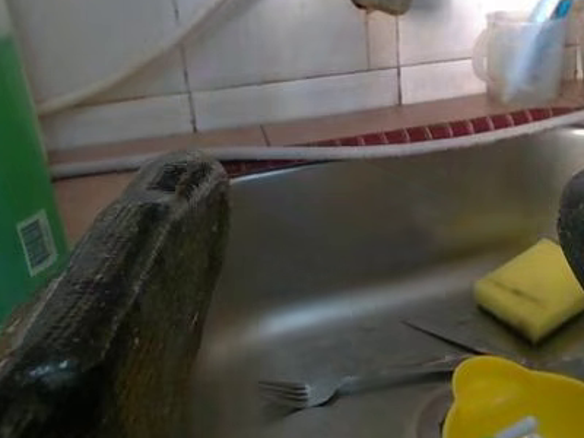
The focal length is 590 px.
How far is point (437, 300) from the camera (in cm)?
51.4
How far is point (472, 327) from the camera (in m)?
0.492
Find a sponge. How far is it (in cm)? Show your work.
Pixel: (533, 292)
Edges: (510, 261), (553, 329)
Size in pixels = √((553 − 510)² + (329 − 261)²) = 80 px
Real size ≈ 6.8 cm
Distance from the camera = focal length × real size ÷ size in pixels = 590 × 6.8 ÷ 80 = 50.1 cm
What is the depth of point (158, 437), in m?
0.072
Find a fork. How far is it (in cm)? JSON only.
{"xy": [297, 394], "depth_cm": 43.1}
